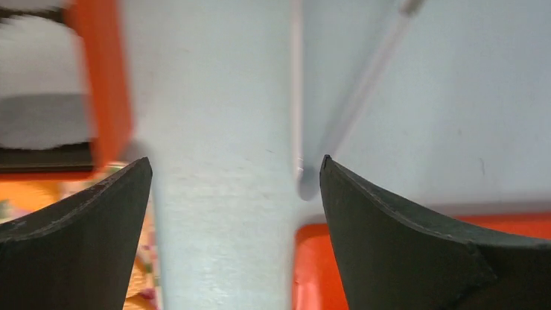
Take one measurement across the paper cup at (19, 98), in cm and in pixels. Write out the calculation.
Actual span ≈ 9.1 cm
Opposite edges: (10, 18), (26, 148)
Span in pixels = √((26 − 10)² + (148 − 18)²) = 131 px
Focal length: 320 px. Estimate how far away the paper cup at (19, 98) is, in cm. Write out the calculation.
Depth = focal length × actual span / span in pixels = 320 × 9.1 / 131 = 22.2 cm
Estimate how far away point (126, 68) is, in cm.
23.2
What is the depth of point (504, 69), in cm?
23.6
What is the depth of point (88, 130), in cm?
23.4
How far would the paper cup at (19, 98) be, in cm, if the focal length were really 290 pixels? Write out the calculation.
Depth = focal length × actual span / span in pixels = 290 × 9.1 / 131 = 20.1 cm
